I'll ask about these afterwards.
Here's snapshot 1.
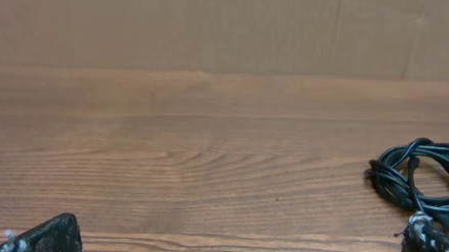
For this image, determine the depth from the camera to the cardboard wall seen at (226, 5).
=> 0.559 m.
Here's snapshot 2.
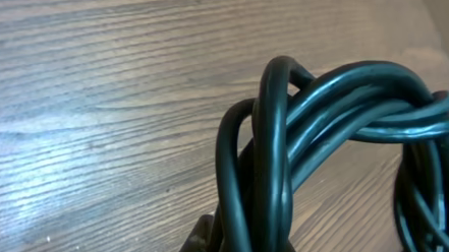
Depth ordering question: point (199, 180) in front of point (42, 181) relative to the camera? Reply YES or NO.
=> NO.
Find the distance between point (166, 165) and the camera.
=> 0.291 m.
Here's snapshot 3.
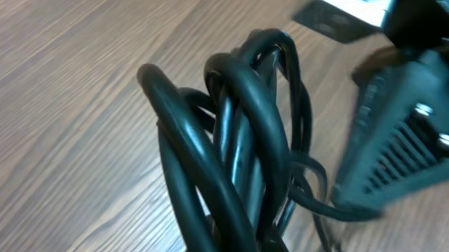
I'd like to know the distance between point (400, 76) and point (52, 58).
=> 0.406 m.
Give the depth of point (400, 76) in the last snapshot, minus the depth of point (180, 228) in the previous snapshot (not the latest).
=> -0.126 m.
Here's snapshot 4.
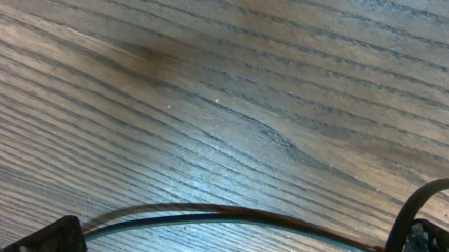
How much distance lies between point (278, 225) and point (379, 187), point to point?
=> 0.048 m.
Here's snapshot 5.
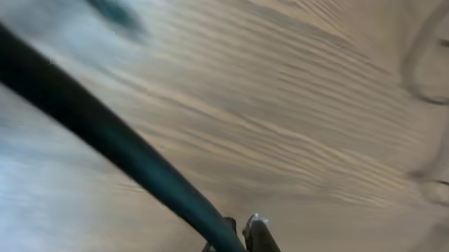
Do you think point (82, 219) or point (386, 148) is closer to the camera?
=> Point (82, 219).
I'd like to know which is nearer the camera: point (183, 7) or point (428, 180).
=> Point (183, 7).
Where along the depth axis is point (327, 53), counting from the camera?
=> 0.357 m.
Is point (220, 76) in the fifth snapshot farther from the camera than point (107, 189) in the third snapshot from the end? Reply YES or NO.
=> NO.
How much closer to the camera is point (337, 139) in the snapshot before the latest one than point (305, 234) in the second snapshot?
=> 0.224 m.
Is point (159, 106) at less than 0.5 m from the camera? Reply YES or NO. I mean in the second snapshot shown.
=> YES.
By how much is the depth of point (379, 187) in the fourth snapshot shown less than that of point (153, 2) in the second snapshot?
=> 0.190 m.
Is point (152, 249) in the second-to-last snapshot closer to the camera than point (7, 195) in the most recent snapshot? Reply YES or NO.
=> YES.
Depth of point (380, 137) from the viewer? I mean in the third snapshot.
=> 0.158 m.
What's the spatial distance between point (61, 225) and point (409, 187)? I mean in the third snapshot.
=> 0.313 m.
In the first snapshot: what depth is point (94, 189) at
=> 0.352 m.
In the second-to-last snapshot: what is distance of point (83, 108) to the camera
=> 0.140 m.
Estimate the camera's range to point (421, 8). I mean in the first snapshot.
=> 0.541 m.
